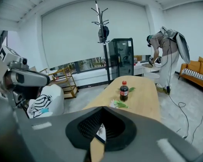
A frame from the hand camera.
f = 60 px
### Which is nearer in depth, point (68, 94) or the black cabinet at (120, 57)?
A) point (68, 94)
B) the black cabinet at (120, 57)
B) the black cabinet at (120, 57)

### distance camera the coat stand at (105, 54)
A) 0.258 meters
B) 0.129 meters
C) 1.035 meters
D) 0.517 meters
C) 1.035 meters

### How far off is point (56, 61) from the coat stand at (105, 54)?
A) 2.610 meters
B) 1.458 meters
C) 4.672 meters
B) 1.458 meters

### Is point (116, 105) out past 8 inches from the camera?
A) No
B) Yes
B) Yes

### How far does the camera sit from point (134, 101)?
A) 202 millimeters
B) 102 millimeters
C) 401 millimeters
C) 401 millimeters

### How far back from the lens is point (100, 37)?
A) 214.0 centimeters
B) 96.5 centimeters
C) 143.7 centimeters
B) 96.5 centimeters

